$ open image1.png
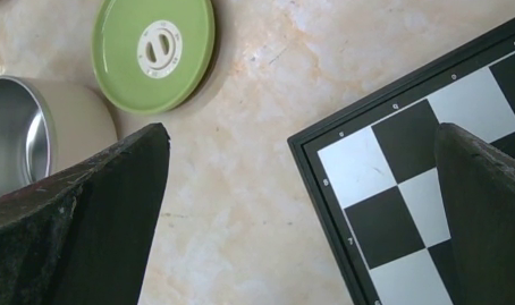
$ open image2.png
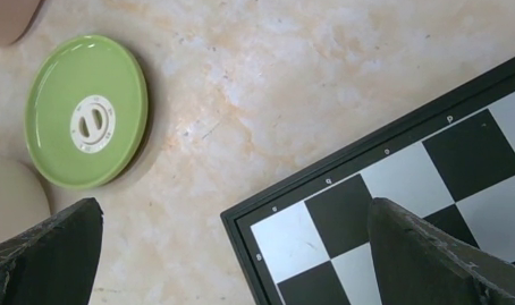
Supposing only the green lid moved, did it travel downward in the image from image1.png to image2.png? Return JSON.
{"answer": "yes"}
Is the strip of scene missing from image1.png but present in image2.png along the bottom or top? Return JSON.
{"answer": "top"}
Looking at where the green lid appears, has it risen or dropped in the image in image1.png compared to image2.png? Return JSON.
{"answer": "risen"}
